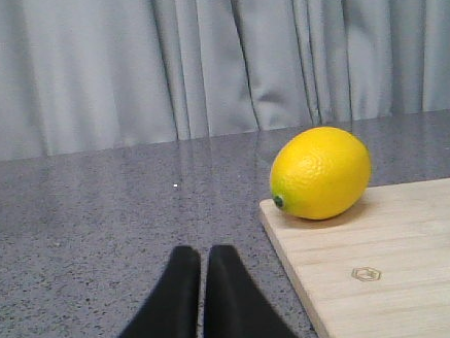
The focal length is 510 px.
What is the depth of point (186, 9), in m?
0.704
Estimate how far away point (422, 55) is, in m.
0.773
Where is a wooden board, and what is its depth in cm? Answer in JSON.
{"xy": [434, 332], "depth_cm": 25.1}
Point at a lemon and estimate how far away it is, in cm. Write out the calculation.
Pixel: (321, 168)
Edge pixels: (271, 173), (370, 173)
Apparent span = 370 - 271 = 99 px
Real span ~ 7.4 cm
Depth = focal length * real span / apparent span = 510 * 7.4 / 99 = 38.1 cm
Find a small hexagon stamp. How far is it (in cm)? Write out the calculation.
Pixel: (365, 273)
Edge pixels: (351, 274), (381, 274)
Apparent span = 381 - 351 = 30 px
Real span ~ 1.7 cm
Depth = focal length * real span / apparent span = 510 * 1.7 / 30 = 28.9 cm
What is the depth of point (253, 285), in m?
0.095
